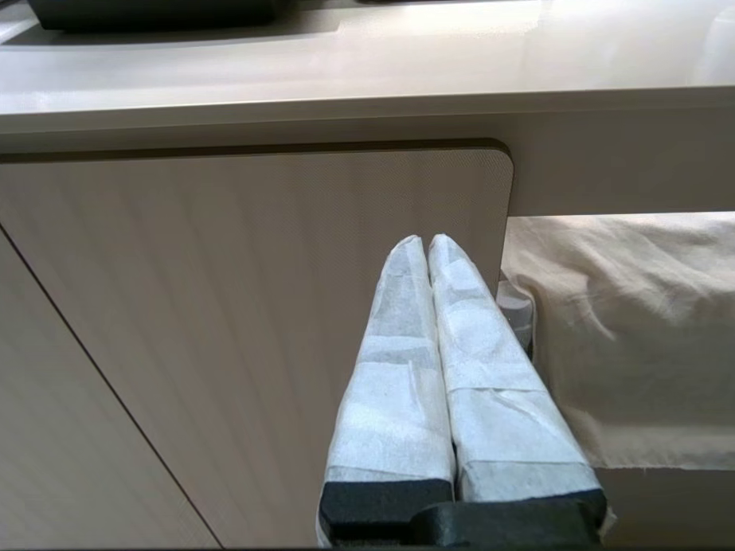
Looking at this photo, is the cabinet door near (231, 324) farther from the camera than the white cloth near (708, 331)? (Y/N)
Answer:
N.
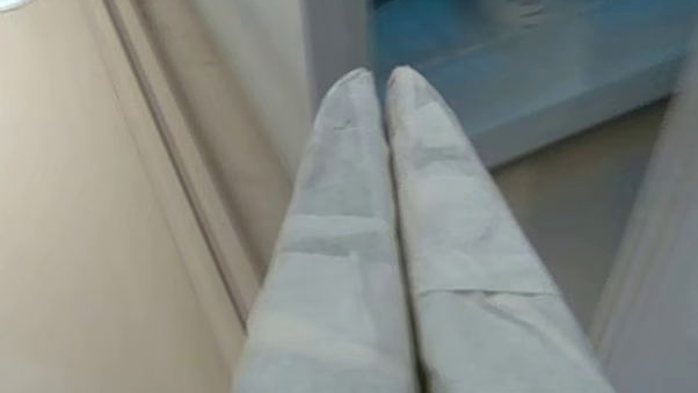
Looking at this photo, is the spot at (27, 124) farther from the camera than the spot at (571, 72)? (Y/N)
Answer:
Y.
